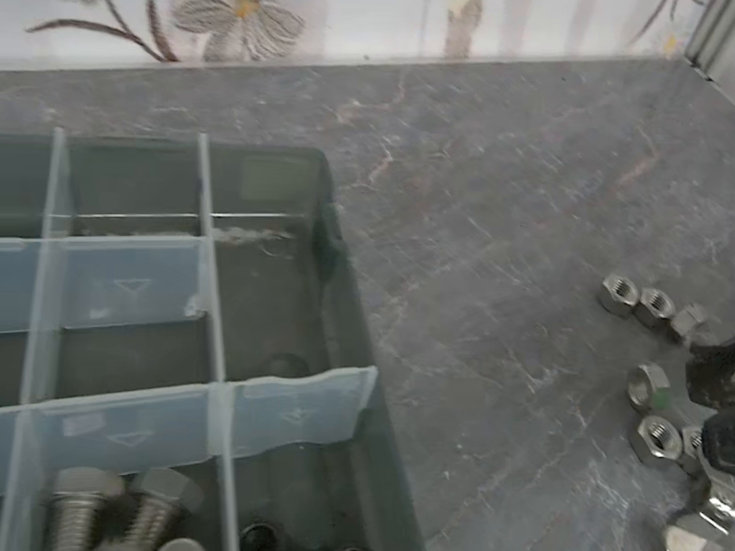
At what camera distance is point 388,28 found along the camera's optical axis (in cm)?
54.2

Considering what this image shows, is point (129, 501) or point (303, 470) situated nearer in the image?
point (129, 501)

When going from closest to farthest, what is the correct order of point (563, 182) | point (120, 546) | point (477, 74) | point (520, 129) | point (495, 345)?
point (120, 546) < point (495, 345) < point (563, 182) < point (520, 129) < point (477, 74)

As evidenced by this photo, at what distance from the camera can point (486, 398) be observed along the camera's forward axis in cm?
31.8

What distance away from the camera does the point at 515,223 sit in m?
0.417

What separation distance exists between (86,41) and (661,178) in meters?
0.461

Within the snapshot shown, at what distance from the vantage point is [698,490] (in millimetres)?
303

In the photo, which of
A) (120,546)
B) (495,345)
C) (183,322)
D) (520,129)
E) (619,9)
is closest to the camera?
(120,546)

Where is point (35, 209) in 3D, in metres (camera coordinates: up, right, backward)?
(0.032, -0.163, -0.325)

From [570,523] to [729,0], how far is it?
26.51 inches

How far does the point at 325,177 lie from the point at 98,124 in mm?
158

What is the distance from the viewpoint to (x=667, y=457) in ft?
1.004

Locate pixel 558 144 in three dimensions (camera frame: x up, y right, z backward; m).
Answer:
(0.106, 0.165, -0.496)

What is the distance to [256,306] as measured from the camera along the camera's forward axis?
327mm

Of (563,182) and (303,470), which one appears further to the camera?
(563,182)

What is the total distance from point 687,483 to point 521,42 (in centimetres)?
45.5

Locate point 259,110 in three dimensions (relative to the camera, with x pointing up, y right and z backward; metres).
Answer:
(0.110, -0.073, -0.436)

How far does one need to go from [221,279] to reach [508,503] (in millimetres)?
180

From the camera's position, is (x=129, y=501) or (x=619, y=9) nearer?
(x=129, y=501)

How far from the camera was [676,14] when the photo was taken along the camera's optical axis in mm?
683

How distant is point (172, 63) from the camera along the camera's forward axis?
486mm

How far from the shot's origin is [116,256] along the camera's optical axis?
27.2 centimetres

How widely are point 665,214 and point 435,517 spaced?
1.048 feet
